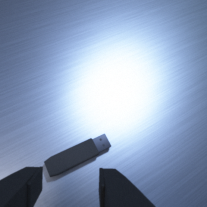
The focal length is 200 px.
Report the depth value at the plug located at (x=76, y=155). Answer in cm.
15.7 centimetres.
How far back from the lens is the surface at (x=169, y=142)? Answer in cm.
18.3 centimetres.
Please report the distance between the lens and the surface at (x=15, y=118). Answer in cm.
16.8 centimetres.
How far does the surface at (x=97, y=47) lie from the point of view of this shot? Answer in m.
0.215 metres.
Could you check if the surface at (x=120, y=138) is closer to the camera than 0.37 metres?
Yep.
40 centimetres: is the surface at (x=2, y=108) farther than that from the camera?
Nope.
